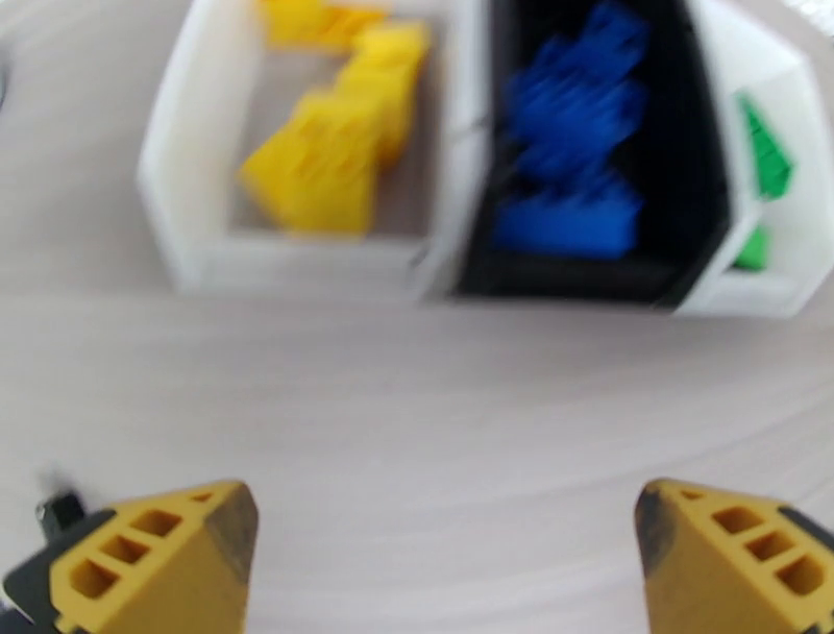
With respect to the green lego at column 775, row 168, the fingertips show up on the left side of the frame.
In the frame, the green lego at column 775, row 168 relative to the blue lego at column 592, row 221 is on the right.
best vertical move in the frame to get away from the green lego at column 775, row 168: down
